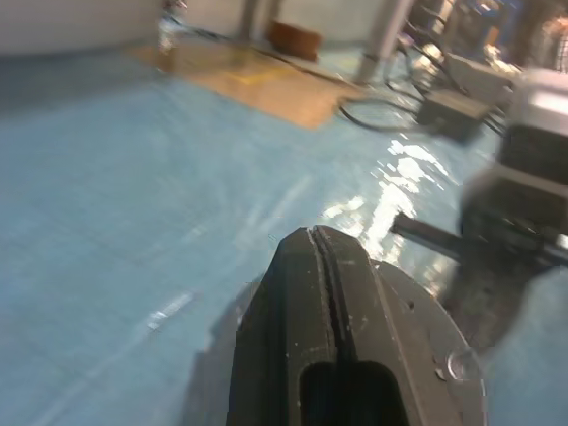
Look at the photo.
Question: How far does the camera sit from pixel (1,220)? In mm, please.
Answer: Approx. 241mm

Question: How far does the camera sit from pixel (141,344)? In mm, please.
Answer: Approx. 193mm

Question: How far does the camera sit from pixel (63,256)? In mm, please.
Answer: Approx. 228mm

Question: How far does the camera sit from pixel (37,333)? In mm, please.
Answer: Approx. 182mm

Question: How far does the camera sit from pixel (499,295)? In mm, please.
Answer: Approx. 194mm

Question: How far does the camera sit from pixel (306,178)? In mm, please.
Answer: Approx. 404mm

